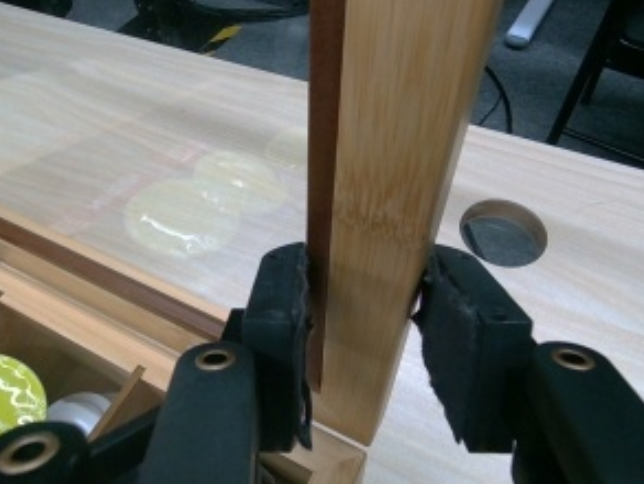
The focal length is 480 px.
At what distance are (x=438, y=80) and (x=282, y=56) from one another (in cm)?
152.6

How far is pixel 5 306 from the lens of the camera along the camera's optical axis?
181mm

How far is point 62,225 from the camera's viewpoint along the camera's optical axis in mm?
297

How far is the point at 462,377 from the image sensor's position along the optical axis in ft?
0.261

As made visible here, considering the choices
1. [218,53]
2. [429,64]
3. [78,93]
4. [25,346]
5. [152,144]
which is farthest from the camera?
[218,53]

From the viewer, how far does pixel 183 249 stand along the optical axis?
28.2 centimetres

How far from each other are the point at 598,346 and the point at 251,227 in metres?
0.199

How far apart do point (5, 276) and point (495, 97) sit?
4.465 feet

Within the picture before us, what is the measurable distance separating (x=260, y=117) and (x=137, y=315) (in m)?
0.220

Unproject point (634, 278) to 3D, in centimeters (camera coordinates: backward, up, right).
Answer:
(-26.0, -2.0, 17.1)

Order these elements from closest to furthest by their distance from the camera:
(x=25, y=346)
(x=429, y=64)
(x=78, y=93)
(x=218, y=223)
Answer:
(x=429, y=64)
(x=25, y=346)
(x=218, y=223)
(x=78, y=93)

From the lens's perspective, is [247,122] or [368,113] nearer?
[368,113]

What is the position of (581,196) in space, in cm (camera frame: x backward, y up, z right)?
(-29.5, 2.8, 16.1)

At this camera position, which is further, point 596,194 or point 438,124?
point 596,194

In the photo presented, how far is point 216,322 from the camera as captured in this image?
0.503ft

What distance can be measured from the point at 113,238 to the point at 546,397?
0.275 m

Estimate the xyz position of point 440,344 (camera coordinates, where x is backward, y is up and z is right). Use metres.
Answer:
(-0.089, -0.019, 0.022)

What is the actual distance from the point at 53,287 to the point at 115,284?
0.035 meters

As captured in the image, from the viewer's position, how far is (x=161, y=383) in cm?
15.8

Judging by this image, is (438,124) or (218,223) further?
(218,223)

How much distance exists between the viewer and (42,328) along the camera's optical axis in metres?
0.176

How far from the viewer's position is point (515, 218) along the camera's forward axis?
295 millimetres

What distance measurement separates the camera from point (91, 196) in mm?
311
